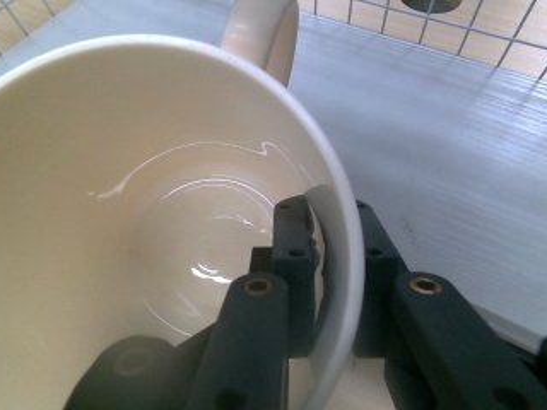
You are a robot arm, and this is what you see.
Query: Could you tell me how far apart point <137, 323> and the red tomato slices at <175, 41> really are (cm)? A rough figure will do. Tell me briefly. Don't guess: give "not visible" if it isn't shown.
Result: not visible
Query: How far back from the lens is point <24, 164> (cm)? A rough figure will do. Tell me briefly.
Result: 10 centimeters from the camera.
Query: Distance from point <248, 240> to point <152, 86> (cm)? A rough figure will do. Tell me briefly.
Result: 8 centimeters
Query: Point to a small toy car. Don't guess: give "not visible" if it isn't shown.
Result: not visible
